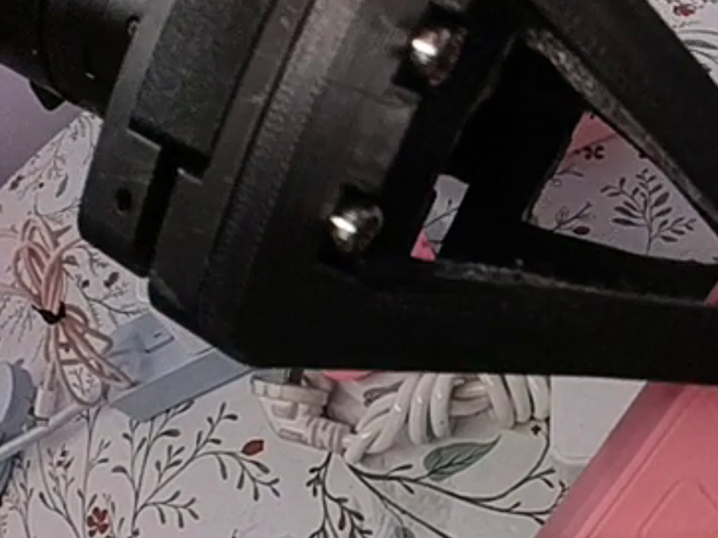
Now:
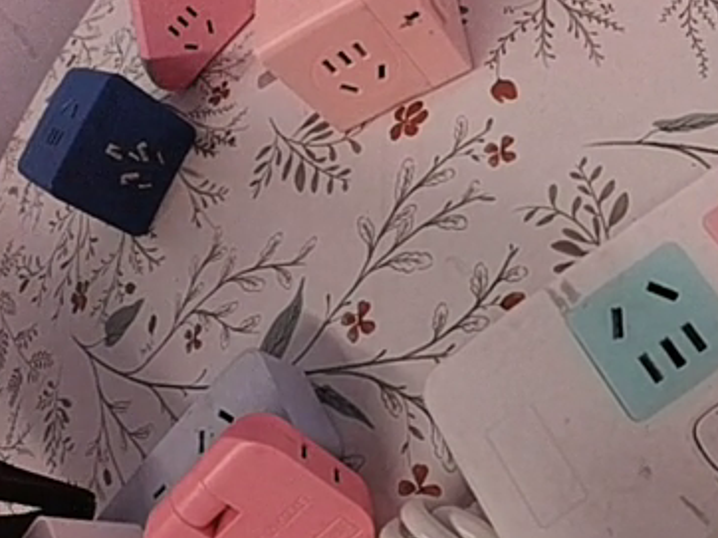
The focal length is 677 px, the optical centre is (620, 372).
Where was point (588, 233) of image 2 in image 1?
[638, 207]
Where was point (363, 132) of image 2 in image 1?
hidden
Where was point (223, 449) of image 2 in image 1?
hidden
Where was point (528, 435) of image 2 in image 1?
hidden
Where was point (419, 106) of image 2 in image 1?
hidden
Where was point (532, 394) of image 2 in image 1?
hidden
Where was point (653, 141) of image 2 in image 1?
hidden
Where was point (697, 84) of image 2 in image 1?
out of view
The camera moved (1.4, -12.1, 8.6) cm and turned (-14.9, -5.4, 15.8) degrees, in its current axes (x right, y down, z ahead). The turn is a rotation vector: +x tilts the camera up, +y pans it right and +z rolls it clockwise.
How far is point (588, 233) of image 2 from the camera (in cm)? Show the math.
Match in image 1: (638, 207)
Lens distortion: small
Corrected for the turn = (638, 207) rotated by (14.9, 5.4, -15.8) degrees = (630, -4)
Disparity in y = -4 - 233 = -237 px
Pixels from centre = -4 - 372 = -376 px
Depth = (focal length * move down - pixels from centre * move ahead) / disparity = (677 * (-12.1) - (-376) * 8.6) / (-237) = (-8191.7 - (-3233.6)) / (-237) = -4958.1 / (-237) = 20.9 cm
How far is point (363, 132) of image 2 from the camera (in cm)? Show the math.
Match in image 1: hidden, so can't triangulate
Depth ≈ 23.9 cm
